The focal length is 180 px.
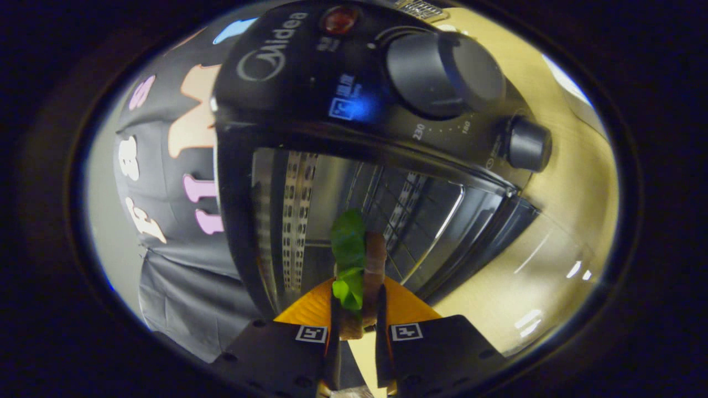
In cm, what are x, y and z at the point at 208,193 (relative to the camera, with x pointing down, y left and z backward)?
(-5.3, 53.6, -48.5)

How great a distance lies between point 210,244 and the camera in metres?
0.596

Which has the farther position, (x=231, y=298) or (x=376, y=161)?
(x=231, y=298)

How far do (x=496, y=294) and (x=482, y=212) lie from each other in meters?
0.091

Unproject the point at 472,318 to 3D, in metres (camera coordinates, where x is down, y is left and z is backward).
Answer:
(0.130, -0.115, -0.120)

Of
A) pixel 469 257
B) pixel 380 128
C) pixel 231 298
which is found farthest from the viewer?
pixel 231 298

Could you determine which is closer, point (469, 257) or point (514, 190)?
point (514, 190)

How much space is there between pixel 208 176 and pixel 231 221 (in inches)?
24.30

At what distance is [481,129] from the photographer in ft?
0.166

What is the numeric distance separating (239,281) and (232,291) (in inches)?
3.26

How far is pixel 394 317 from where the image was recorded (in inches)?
2.95

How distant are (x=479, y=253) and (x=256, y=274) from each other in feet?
0.506

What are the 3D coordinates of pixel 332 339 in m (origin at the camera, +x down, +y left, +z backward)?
(0.069, 0.012, -0.060)

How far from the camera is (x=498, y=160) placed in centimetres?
6.4

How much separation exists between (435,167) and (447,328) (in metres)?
0.079

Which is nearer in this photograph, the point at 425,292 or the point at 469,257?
the point at 469,257

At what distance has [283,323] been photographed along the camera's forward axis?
64 millimetres

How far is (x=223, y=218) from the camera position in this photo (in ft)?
0.175

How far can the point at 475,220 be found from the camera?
0.115 meters

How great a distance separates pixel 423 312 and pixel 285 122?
4.44 inches

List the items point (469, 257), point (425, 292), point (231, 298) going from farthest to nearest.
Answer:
point (231, 298)
point (425, 292)
point (469, 257)

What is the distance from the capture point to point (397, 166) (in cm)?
5.8

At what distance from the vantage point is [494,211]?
102mm
